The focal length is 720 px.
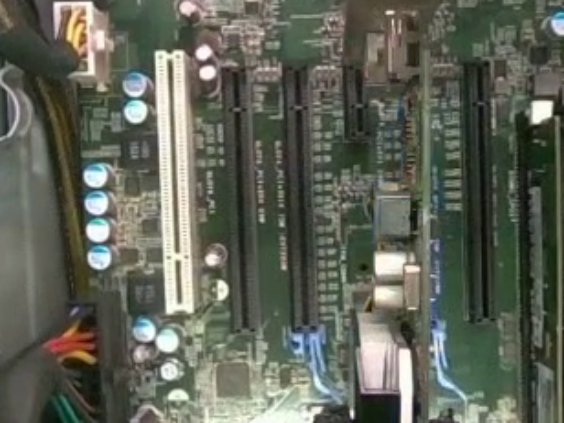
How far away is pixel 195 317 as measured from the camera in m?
0.253

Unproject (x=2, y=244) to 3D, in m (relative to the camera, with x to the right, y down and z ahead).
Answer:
(-0.078, 0.009, 0.212)

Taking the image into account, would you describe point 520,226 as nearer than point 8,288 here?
No

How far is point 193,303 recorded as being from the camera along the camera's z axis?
23.9 cm

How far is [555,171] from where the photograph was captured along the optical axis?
0.215 m

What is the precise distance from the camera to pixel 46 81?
0.232 m

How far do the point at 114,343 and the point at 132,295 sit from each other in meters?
0.017

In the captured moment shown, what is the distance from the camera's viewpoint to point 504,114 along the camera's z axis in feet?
0.810

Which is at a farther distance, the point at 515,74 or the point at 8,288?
the point at 515,74

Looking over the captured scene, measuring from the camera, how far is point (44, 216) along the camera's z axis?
0.239 m

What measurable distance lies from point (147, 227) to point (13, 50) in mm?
80

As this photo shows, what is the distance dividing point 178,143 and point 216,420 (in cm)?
9.7

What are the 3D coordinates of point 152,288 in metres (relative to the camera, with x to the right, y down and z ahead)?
(-0.043, 0.026, 0.251)

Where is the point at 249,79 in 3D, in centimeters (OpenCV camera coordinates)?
(-1.1, -4.5, 25.1)

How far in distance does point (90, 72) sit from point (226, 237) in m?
0.069

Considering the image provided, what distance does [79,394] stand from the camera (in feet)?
0.745

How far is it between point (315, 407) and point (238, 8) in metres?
0.141

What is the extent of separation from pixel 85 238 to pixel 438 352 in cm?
12.8

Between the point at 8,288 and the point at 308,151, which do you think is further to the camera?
the point at 308,151

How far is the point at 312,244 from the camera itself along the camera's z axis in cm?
24.5

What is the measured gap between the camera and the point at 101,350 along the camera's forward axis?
0.234 m
